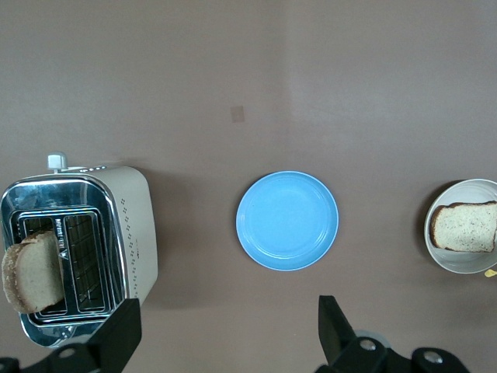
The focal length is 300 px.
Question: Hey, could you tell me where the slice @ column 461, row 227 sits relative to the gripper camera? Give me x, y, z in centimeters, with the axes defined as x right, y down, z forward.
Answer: (42.7, 7.6, 60.5)

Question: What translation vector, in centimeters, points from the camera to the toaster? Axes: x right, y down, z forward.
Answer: (-20.6, 2.4, 39.8)

